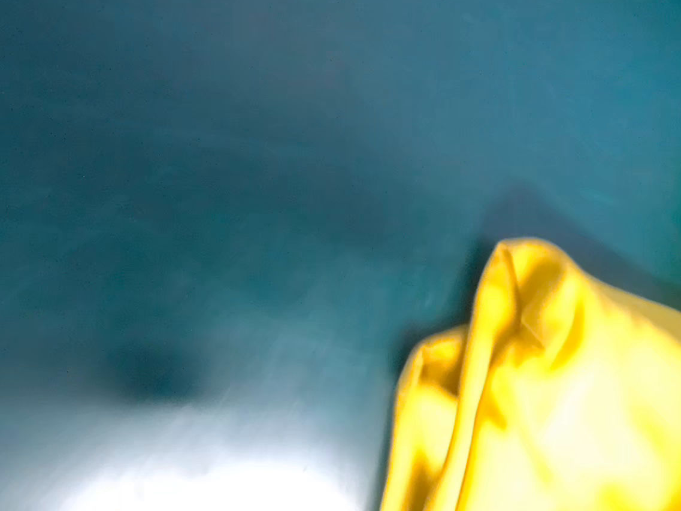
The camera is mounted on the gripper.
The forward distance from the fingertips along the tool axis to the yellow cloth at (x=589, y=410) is 5.5 centimetres.
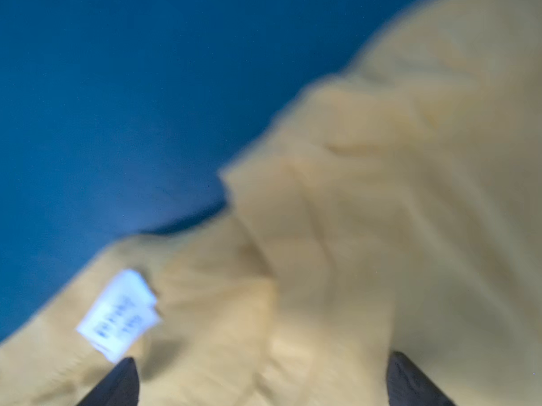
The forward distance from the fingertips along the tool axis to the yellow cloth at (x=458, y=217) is 0.6 centimetres.
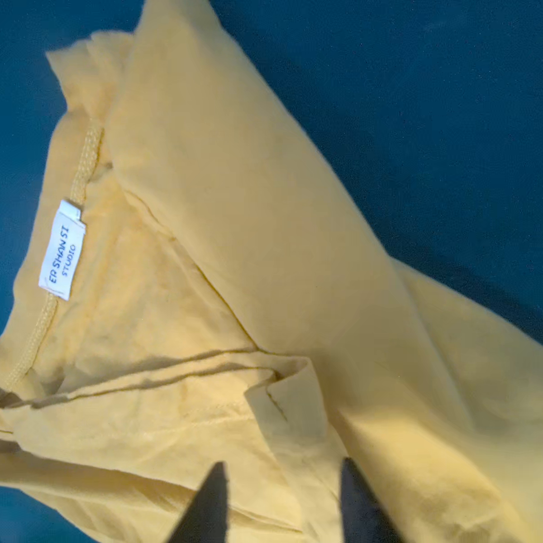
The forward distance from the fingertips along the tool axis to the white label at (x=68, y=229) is 7.6 centimetres.
